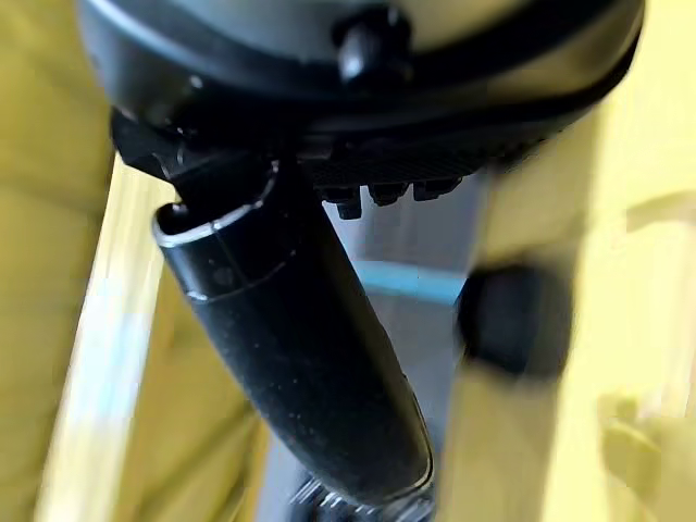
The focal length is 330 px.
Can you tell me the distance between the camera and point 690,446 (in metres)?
0.185

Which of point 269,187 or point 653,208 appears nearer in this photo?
point 269,187

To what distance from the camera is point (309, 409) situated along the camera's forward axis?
68 millimetres

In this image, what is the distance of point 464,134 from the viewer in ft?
0.207

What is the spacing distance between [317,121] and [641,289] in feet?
0.877

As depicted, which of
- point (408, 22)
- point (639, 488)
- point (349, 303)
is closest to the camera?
point (408, 22)

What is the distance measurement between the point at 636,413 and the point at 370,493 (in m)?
0.228

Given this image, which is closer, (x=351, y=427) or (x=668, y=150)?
(x=351, y=427)

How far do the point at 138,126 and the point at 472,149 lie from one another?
0.204 ft

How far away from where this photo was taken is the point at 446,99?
0.181 ft

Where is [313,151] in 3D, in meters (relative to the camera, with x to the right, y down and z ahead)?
(-0.006, -0.023, 0.063)

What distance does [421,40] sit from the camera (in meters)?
0.048

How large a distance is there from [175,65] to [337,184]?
41mm

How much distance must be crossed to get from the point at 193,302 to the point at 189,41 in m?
0.042

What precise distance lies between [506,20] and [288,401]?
74 millimetres

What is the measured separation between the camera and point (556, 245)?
0.312m

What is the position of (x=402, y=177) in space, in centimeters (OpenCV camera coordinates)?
(1.3, -2.2, 7.7)

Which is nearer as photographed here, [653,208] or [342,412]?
[342,412]

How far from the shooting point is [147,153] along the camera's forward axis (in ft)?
0.192

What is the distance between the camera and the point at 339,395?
0.068 m

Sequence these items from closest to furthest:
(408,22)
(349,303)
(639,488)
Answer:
1. (408,22)
2. (349,303)
3. (639,488)

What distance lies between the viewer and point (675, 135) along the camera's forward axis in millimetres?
213

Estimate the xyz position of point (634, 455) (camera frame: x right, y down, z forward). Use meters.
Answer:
(0.186, 0.119, 0.211)
